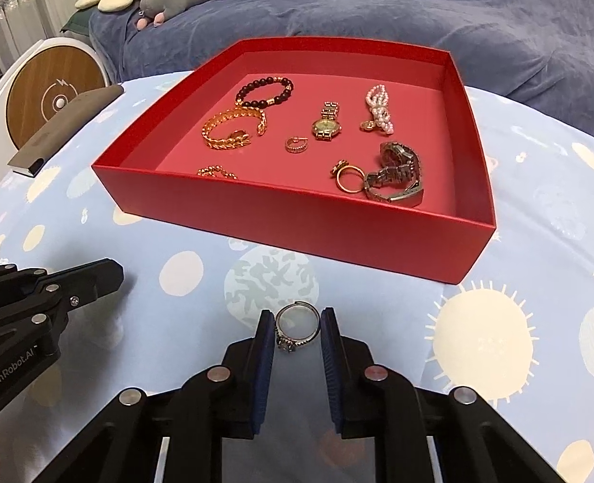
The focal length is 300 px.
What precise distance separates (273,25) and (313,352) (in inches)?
32.28

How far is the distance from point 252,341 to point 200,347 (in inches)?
2.25

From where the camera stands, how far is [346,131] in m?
0.228

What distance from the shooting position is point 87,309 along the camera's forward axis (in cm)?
15.4

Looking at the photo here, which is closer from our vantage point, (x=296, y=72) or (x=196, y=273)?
(x=196, y=273)

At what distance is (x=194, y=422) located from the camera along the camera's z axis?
5.6 centimetres

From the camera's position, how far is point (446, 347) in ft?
0.402

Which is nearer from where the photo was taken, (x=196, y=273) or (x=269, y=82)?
(x=196, y=273)

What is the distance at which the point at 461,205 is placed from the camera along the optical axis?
6.09 inches

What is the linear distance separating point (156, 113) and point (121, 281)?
0.144m

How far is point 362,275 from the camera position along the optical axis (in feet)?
0.497

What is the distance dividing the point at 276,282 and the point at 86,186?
227 millimetres

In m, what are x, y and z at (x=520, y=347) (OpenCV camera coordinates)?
(0.116, 0.055, 0.113)

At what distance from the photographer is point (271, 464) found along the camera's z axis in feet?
0.331

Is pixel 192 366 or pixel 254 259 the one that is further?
pixel 254 259

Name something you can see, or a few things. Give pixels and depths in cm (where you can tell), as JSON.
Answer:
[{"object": "silver wristwatch", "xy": [397, 172], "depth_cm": 17.2}, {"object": "thin gold chain", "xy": [217, 173]}, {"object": "silver ring", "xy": [296, 325]}, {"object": "red box", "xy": [306, 227], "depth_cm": 14.2}, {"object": "small gold ring", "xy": [297, 144]}, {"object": "gold wristwatch", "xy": [327, 124], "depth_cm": 22.5}]

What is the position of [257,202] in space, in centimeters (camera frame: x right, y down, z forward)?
(-1.9, -1.8, 13.8)

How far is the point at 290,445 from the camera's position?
105 millimetres
